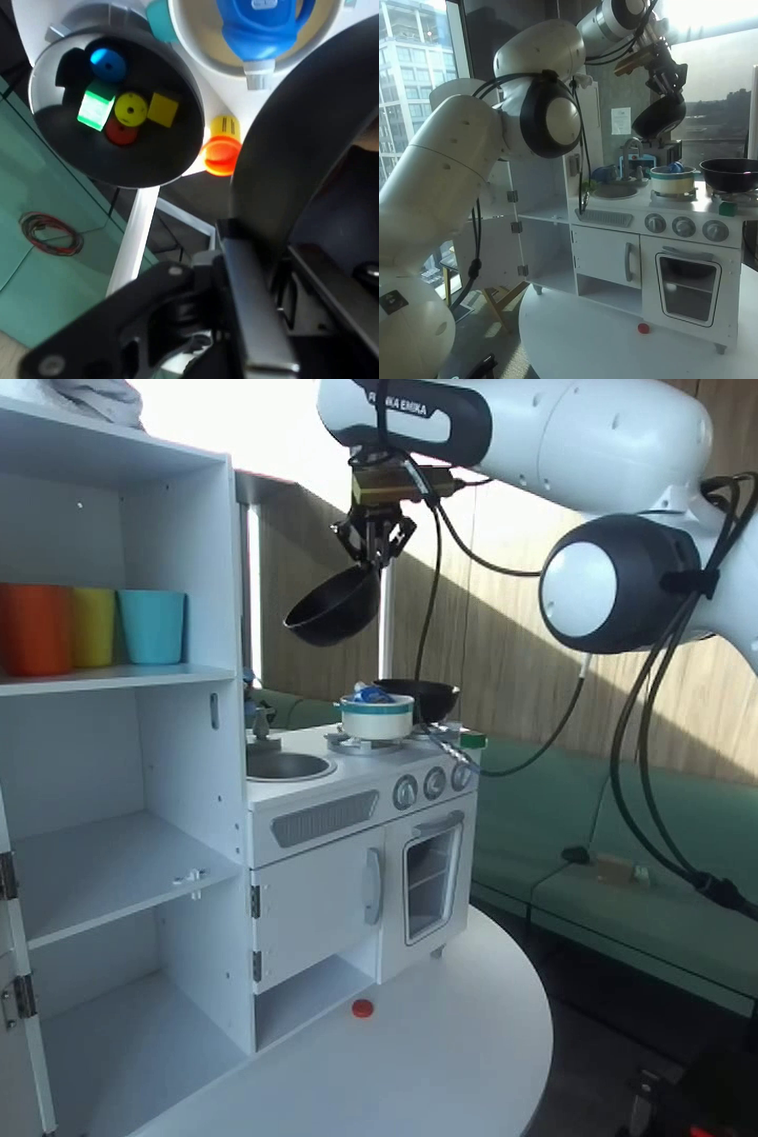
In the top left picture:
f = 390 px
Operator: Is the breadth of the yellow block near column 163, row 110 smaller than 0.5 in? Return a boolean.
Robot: false
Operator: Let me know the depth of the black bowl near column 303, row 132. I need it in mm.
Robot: around 122 mm
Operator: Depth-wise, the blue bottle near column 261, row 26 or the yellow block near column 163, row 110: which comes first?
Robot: the blue bottle
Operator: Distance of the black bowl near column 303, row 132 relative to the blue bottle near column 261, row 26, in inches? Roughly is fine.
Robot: around 7 in
